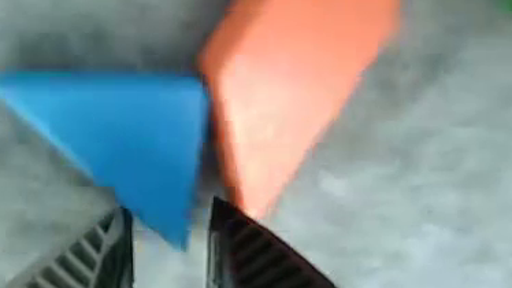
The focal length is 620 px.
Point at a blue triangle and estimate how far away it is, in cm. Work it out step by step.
Location: (123, 130)
Endpoints: (80, 171), (162, 73)
Span in the image = √((162 - 80)² + (171 - 73)²) = 128 px
Actual span ≈ 2.3 cm
Distance from the camera = focal length × actual span / span in the image = 620 × 2.3 / 128 = 11.1 cm
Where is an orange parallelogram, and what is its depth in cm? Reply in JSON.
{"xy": [312, 48], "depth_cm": 11.6}
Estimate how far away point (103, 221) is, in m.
0.12
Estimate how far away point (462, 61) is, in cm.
13.9
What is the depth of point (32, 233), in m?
0.12
